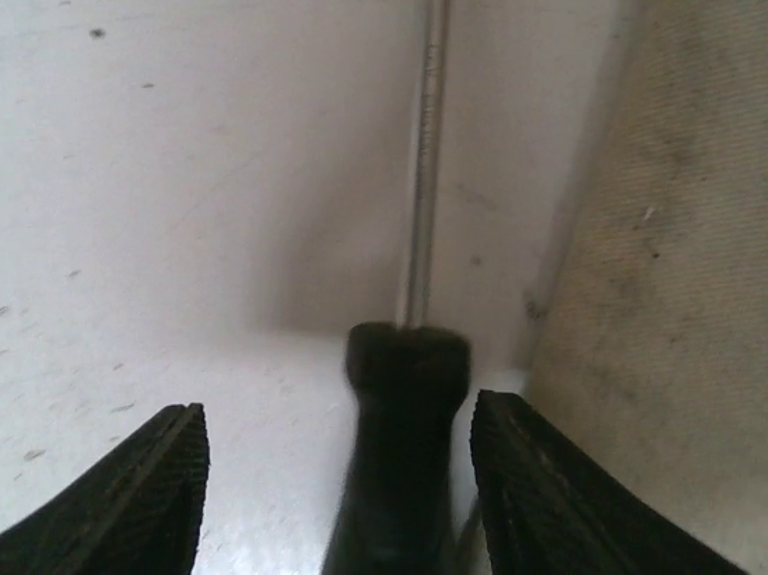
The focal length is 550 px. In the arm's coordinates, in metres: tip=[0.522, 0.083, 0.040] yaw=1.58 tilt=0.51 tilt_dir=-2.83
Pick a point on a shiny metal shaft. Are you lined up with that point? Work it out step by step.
Shiny metal shaft: pixel (417, 225)
Spot straight below the gripper: (345, 396)
Gap right in the picture ≈ 0.015 m
Gap up in the picture ≈ 0.036 m
Picture right, in the arm's axes = (cos(yaw), sin(yaw)) = (cos(1.58), sin(1.58)) = (-0.009, 1.000)
Picture up, in the arm's axes = (-sin(yaw), cos(yaw)) = (-1.000, -0.009)
Move = gap right × picture right + gap up × picture up = 0.015 × (-0.009, 1.000) + 0.036 × (-1.000, -0.009) = (-0.036, 0.015) m
Target = tip + move = (0.522, 0.083) + (-0.036, 0.015) = (0.486, 0.098) m
Length of the move = √((-0.036)² + 0.015²) = 0.039 m
Lined up (within 0.02 m)? 0.039 ≥ 0.02, so no
